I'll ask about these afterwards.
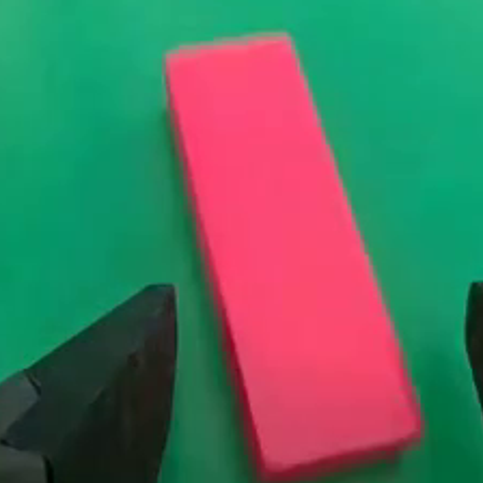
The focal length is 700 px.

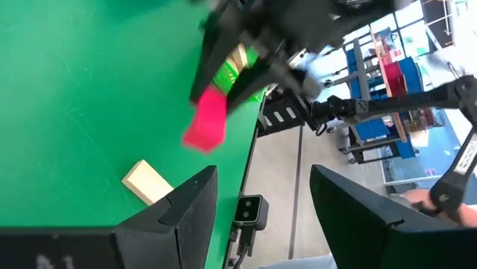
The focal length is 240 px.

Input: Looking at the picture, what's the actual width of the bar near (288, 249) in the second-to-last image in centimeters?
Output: Close to 2.6 cm.
